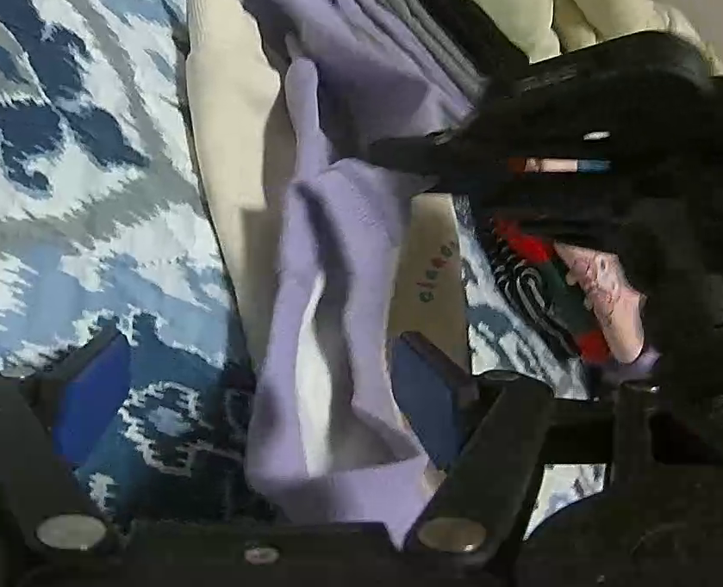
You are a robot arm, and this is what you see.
<question>Is the surface at column 152, row 182 further back in the scene than the surface at column 192, row 13? Answer yes or no.</question>
<answer>No.</answer>
<question>Find the distance between the surface at column 297, row 233 and the camera. In mm, please.</question>
<answer>I'd say 212 millimetres.</answer>
<question>Along the viewing direction, how far away is the surface at column 656, row 166? In mm, please.</question>
<answer>192 millimetres or so.</answer>
<question>depth of the surface at column 237, row 197
In mm, please.</question>
<answer>The depth is 249 millimetres.</answer>
<question>Guess how far the surface at column 24, row 437 is from the lens. In mm, please.</question>
<answer>I'd say 76 millimetres.</answer>
<question>How much distance separates the camera from the surface at column 167, row 332? In mm, please.</question>
<answer>198 millimetres from the camera.</answer>
